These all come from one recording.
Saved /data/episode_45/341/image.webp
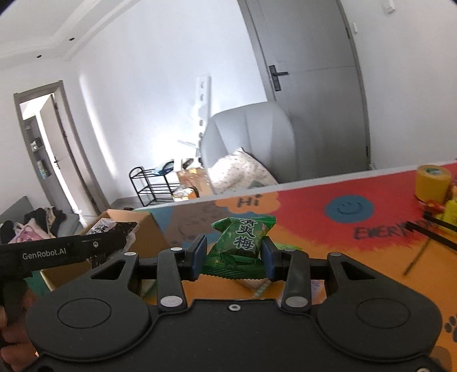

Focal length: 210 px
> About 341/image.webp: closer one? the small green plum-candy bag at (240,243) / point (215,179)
the small green plum-candy bag at (240,243)
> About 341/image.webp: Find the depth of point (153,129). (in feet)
7.0 feet
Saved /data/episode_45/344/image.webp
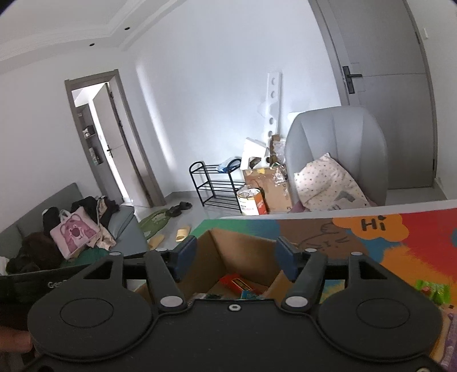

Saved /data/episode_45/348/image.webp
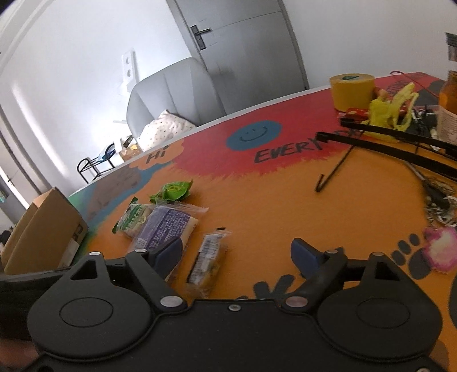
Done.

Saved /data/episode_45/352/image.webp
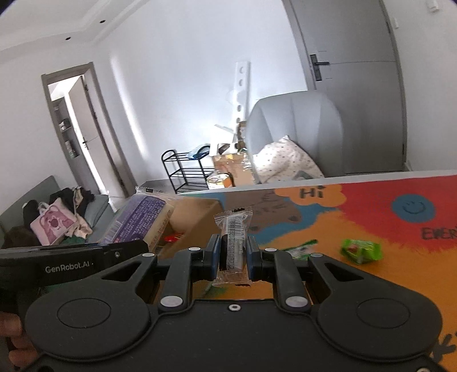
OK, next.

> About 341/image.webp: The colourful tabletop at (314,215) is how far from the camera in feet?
1.2 feet
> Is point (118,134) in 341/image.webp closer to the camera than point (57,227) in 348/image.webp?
no
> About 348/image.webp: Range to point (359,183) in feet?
0.6 feet
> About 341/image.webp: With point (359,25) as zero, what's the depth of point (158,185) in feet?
4.7 feet
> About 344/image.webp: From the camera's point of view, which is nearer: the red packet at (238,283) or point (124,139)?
the red packet at (238,283)
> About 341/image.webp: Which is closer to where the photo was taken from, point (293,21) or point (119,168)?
point (293,21)
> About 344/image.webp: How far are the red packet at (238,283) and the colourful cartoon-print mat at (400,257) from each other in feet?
0.9 feet
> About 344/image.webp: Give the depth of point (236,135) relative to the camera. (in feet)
7.0 feet
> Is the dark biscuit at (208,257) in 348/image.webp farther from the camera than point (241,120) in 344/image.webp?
no
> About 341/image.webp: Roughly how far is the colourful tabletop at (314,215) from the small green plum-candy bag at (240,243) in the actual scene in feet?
0.9 feet
